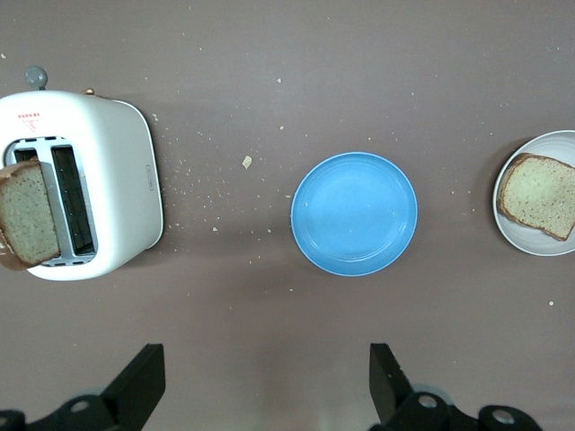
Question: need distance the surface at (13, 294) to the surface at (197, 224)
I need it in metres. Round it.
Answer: about 0.35 m

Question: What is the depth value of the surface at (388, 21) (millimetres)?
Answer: about 509 mm

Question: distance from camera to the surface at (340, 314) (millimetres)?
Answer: about 604 mm

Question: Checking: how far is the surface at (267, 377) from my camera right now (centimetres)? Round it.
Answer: about 63 cm

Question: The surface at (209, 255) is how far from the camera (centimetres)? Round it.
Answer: about 58 cm

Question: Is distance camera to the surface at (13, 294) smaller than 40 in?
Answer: yes

